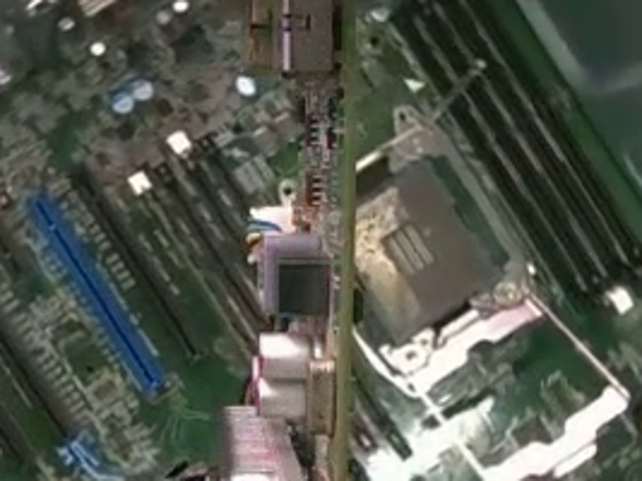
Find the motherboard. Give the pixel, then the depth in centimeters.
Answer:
(174,107), 38.0 centimeters

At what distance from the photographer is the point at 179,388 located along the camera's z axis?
380 millimetres

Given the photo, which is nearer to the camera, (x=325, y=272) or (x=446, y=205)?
(x=325, y=272)

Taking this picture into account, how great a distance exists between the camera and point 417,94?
392 mm

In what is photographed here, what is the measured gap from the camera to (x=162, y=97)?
37.9cm

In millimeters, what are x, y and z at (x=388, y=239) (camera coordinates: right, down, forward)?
(27, -1, 389)

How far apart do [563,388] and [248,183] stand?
0.15 metres

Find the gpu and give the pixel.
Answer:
(333,215)

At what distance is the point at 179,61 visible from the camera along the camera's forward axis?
37.9 cm

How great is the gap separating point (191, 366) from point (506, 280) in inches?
5.21

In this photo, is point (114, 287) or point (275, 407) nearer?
point (275, 407)

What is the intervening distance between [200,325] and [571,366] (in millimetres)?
152

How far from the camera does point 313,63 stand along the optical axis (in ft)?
0.43

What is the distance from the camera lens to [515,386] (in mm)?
397

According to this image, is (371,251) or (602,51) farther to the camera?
(371,251)

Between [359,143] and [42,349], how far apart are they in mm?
153

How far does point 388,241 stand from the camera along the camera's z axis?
389 mm

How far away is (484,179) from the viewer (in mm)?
394

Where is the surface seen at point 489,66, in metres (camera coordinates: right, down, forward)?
(0.067, -0.071, 0.392)
